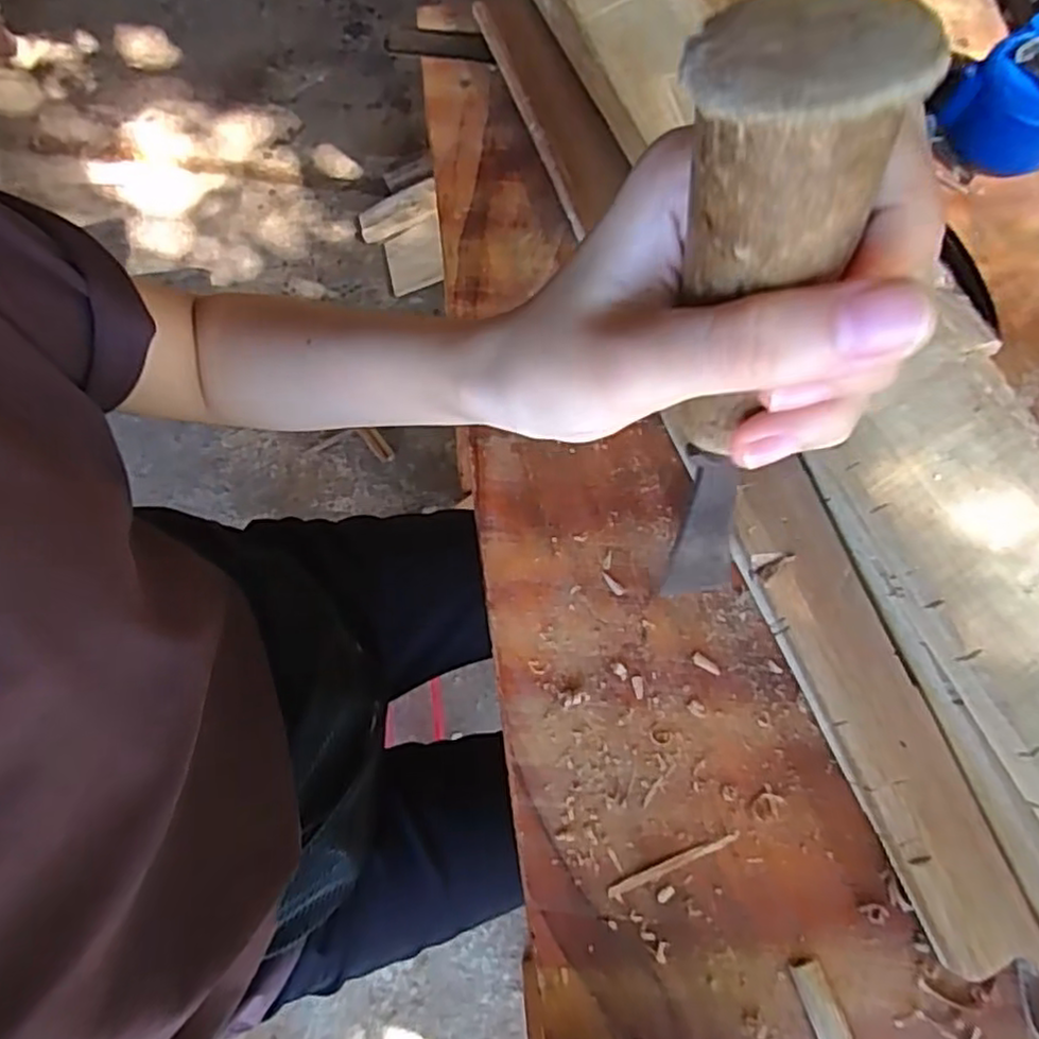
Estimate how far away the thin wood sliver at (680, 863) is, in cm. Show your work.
Edge pixels: (607, 896), (738, 834)
True span ≈ 5.8 cm
Span in pixels = √((738 − 607)² + (896 − 834)²) = 145 px
Focal length ≈ 720 px
Depth = focal length × true span ÷ span in pixels = 720 × 5.8 ÷ 145 = 28.8 cm
